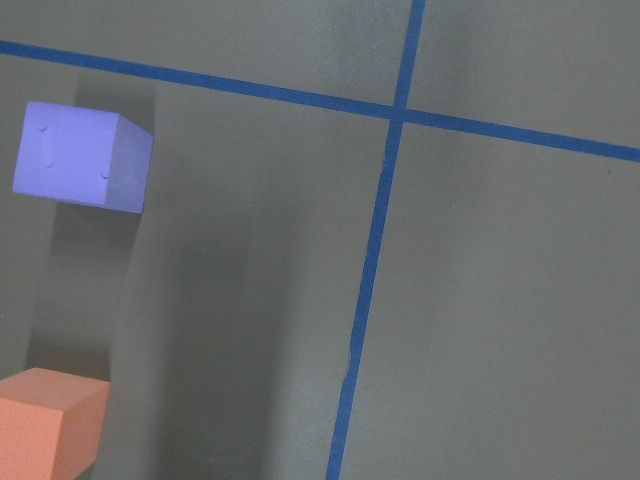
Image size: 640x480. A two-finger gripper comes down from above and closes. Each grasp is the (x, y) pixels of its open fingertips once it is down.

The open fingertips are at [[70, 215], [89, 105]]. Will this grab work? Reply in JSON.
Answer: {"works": true}

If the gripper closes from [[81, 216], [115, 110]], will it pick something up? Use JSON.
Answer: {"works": true}

